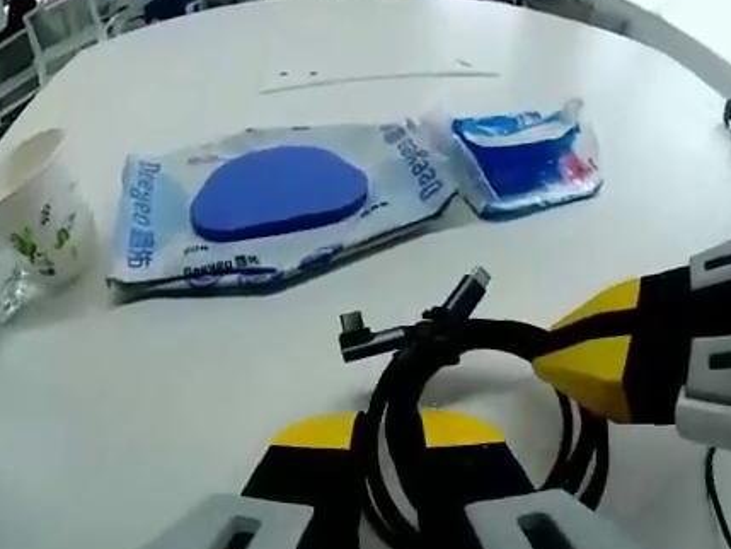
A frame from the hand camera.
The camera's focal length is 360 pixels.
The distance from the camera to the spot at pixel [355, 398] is 0.154 m.
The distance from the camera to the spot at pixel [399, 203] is 0.212 m.
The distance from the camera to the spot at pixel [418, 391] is 0.138 m.
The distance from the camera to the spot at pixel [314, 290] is 0.187 m.
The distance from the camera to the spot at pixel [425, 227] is 0.218 m.
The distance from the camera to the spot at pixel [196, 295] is 0.181 m.
